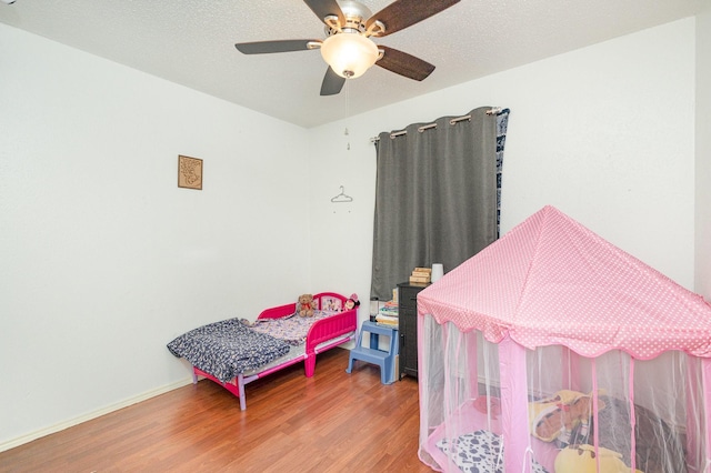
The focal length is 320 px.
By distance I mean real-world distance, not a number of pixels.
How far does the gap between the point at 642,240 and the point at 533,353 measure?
1579 mm

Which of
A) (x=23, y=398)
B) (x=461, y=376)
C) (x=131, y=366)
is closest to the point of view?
(x=461, y=376)

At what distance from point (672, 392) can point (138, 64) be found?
414cm

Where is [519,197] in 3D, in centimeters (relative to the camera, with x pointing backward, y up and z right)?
(-291, 36, 148)

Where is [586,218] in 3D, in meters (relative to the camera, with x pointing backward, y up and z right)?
(-2.59, 0.15, 1.85)

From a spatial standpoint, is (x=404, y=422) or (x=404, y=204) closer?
(x=404, y=422)

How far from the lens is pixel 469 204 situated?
3.05m

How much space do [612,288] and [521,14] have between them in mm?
1841

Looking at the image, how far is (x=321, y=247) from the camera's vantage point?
14.4 ft

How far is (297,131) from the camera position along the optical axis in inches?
171

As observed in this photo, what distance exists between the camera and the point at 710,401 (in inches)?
50.7

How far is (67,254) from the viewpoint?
98.0 inches

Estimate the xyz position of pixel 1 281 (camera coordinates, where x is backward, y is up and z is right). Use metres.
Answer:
(-2.22, -0.31, -2.43)

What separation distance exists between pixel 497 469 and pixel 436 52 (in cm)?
290

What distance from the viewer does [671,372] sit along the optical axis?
143 cm

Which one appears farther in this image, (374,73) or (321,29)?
(374,73)

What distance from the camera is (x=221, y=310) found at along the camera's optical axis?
3477 mm

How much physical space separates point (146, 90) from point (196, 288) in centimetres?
189

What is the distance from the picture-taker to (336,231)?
13.9ft

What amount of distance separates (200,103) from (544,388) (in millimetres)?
3722

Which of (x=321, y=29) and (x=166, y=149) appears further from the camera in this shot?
(x=166, y=149)

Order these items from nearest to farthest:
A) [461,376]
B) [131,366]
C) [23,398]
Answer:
[461,376] < [23,398] < [131,366]

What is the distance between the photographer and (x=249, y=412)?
2.62m
